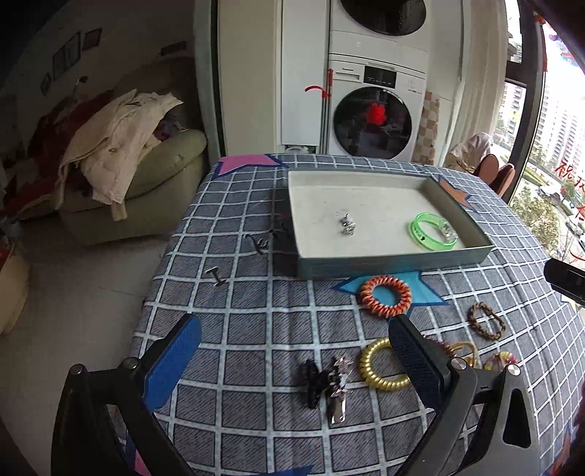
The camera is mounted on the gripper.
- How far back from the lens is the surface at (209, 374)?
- 16.8 cm
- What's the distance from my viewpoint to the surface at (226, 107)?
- 88.3 cm
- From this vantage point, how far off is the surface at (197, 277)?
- 24.7 cm
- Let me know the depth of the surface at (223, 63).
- 72.5 cm
